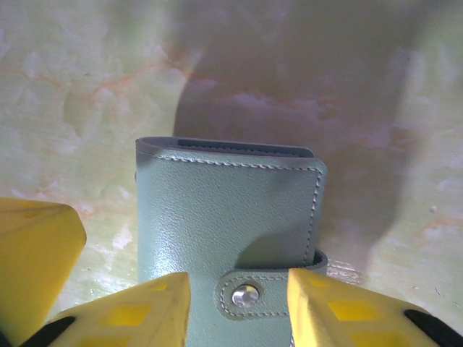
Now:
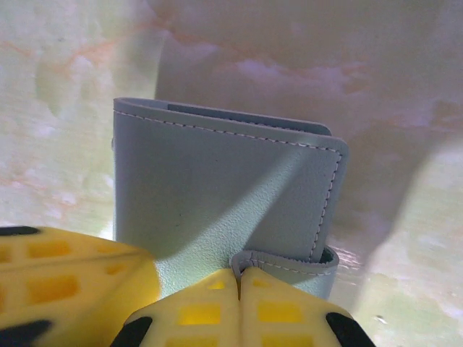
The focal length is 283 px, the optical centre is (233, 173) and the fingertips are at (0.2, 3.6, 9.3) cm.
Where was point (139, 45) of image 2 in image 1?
[153, 79]
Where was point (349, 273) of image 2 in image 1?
[335, 271]
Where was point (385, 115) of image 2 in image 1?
[353, 138]
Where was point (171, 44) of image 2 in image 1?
[179, 79]
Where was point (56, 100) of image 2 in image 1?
[80, 123]
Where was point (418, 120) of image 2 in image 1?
[379, 142]
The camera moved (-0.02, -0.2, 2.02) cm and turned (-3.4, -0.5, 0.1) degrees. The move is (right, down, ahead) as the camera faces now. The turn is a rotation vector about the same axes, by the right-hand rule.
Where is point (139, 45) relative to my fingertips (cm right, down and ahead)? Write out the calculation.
In image 1: (153, 79)
Lens distortion: small
Without the rotation = (153, 79) rotated by (3.4, 0.5, -0.1) degrees = (154, 60)
Disparity in x = 154 - 139 = 15 px
Pixels from centre = 154 - 233 = -79 px
Depth = (focal length * move right - pixels from centre * move ahead) / disparity = (283 * (-0.02) - (-79) * 2.02) / 15 = (-5.66 - (-159.58)) / 15 = 153.92 / 15 = 10.3 cm
Right of the camera = (x - centre x) * depth / focal length = (139 - 233) * 10.3 / 283 = -3.4 cm
Down from the camera = (y - centre y) * depth / focal length = (45 - 173) * 10.3 / 283 = -4.7 cm
Offset = (right, down, depth) - fingertips = (-3.4, -4.7, 10.3) - (0.2, 3.6, 9.3) = (-3.6, -8.3, 1.0) cm
Between the fingers? no
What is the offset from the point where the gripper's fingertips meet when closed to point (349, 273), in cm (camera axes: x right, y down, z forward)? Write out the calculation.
In image 1: (335, 271)
Lens distortion: small
Without the rotation = (335, 271) rotated by (3.4, 0.5, -0.1) degrees = (336, 253)
Disparity in y = 253 - 273 = -20 px
Pixels from centre = 253 - 173 = 80 px
Depth = (focal length * move down - pixels from centre * move ahead) / disparity = (283 * (-0.2) - 80 * 2.02) / (-20) = (-56.6 - 161.6) / (-20) = -218.2 / (-20) = 10.9 cm
Right of the camera = (x - centre x) * depth / focal length = (349 - 233) * 10.9 / 283 = 4.5 cm
Down from the camera = (y - centre y) * depth / focal length = (273 - 173) * 10.9 / 283 = 3.9 cm
Offset = (right, down, depth) - fingertips = (4.5, 3.9, 10.9) - (0.2, 3.6, 9.3) = (4.3, 0.3, 1.6) cm
Between the fingers? maybe
